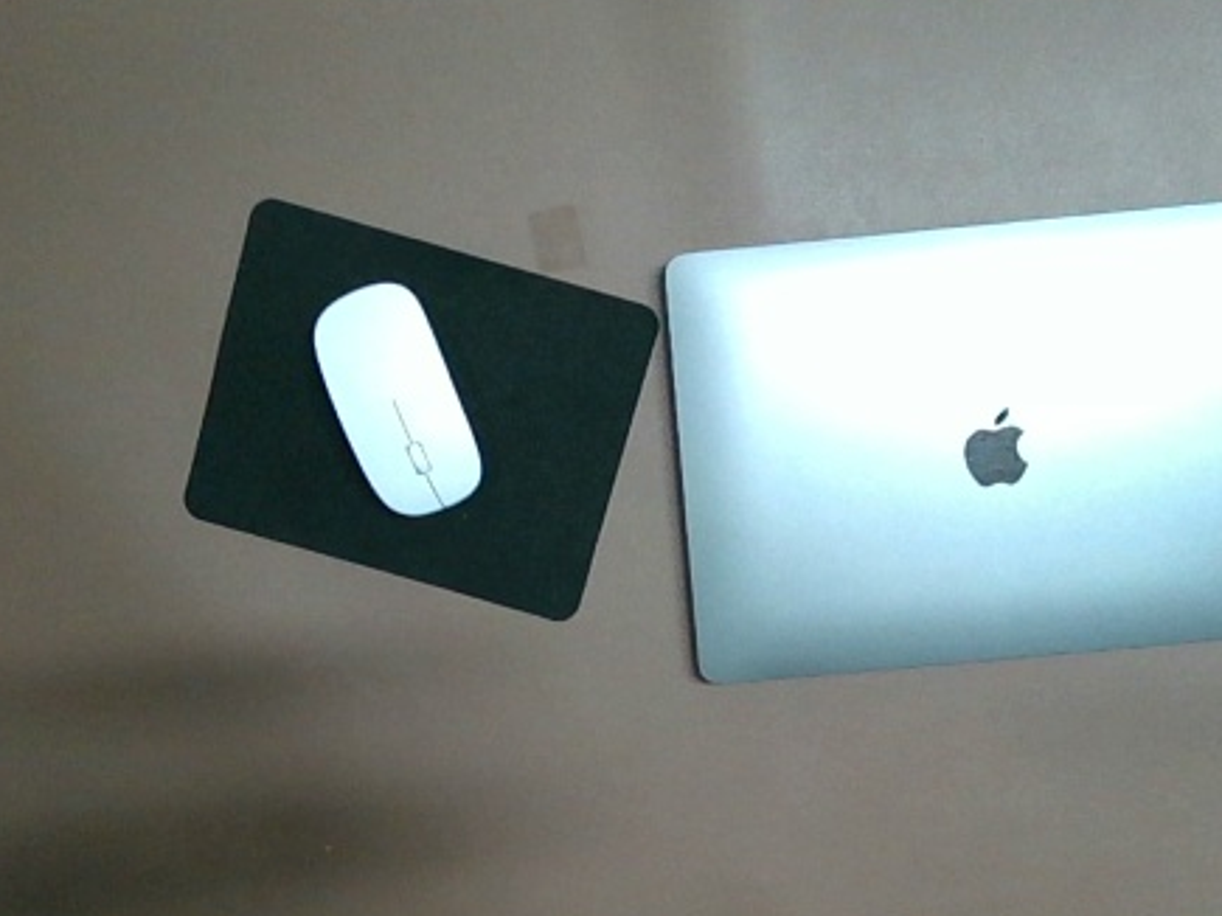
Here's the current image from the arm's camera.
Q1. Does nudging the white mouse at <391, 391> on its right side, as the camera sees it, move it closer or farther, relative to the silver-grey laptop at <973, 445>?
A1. Farther

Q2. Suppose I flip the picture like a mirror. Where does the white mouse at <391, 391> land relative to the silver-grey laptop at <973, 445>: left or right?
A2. Right

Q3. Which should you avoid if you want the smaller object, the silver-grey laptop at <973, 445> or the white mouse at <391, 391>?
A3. The silver-grey laptop

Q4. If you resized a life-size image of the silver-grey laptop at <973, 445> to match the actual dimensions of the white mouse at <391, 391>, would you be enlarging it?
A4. No

